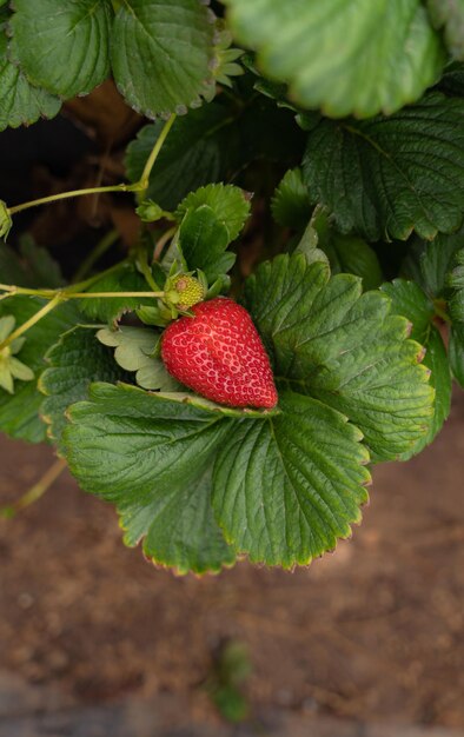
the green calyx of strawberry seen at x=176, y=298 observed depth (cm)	39.3
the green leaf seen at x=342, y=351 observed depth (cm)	40.1
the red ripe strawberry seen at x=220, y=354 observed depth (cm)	39.6
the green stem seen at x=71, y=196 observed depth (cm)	43.7
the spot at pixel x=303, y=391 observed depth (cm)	42.0
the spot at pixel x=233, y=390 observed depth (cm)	40.2
